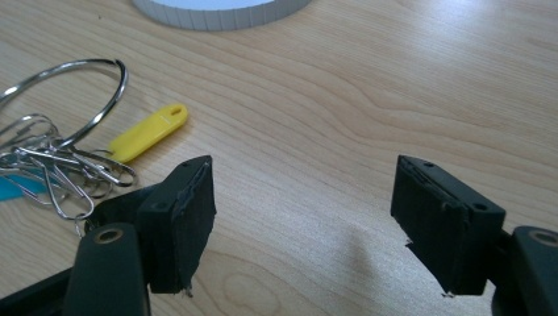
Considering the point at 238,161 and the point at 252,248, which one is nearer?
the point at 252,248

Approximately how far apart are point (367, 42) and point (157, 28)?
0.492 feet

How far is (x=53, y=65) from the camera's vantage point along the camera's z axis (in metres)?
0.187

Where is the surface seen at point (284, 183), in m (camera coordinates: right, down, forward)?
(0.003, 0.013, 0.142)

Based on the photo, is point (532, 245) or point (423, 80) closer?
point (532, 245)

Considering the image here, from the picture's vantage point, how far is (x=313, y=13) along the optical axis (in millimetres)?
213

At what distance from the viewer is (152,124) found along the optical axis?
15.4 centimetres

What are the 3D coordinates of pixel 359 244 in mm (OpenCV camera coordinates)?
(36, 38, 127)

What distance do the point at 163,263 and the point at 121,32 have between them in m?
0.198

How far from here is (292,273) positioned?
0.121 meters

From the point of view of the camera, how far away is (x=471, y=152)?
0.492 feet

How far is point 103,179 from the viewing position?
139 millimetres

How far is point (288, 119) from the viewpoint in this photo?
0.532 ft

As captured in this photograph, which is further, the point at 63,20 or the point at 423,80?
the point at 63,20

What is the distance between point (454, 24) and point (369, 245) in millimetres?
179

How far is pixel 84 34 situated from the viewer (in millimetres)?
203

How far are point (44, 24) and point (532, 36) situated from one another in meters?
0.348

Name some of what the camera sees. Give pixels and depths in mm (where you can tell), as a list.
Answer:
- big wire key ring (67, 99)
- yellow tag (149, 132): 151 mm
